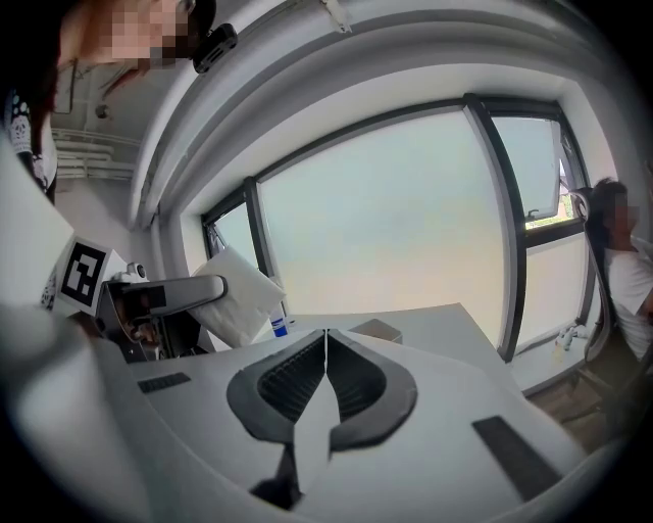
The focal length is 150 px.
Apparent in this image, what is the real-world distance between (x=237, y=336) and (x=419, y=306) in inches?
38.30

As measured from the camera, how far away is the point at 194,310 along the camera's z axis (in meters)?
0.13

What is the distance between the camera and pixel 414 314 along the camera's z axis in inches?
20.21

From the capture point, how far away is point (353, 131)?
2.514 ft

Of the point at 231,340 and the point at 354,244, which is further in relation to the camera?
the point at 354,244

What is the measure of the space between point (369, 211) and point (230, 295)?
2.837ft

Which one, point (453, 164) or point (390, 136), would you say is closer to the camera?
point (453, 164)

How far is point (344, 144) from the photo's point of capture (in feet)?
2.81

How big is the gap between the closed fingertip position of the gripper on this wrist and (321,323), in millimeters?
561

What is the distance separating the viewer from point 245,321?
0.499ft

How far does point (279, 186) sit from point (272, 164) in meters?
0.17

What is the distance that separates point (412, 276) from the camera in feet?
2.72

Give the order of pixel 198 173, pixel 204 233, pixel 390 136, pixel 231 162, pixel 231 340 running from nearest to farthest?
pixel 231 340 → pixel 390 136 → pixel 231 162 → pixel 198 173 → pixel 204 233

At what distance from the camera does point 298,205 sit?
1.05m

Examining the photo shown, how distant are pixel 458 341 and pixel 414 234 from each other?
619mm

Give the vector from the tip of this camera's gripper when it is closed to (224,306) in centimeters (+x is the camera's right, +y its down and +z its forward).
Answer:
(-10.5, -0.1, 3.9)

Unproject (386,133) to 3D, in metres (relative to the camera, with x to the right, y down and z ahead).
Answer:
(0.349, -0.758, 0.747)

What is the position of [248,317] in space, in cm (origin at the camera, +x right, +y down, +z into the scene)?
(-8.8, 6.4, 15.4)

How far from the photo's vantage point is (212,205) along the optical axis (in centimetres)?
134.6

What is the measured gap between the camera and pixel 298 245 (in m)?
1.10

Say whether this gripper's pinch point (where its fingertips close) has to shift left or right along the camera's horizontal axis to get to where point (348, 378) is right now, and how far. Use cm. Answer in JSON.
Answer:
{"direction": "right", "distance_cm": 1.9}

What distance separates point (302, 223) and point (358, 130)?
0.70 metres

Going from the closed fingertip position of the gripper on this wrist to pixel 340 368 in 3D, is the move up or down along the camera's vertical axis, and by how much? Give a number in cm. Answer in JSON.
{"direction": "down", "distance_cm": 1.8}

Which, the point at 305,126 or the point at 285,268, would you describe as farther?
the point at 285,268

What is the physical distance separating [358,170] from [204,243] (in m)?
1.74

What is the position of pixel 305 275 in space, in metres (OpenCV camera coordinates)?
(-0.166, 0.119, 1.118)

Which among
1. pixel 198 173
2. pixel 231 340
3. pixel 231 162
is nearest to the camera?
pixel 231 340
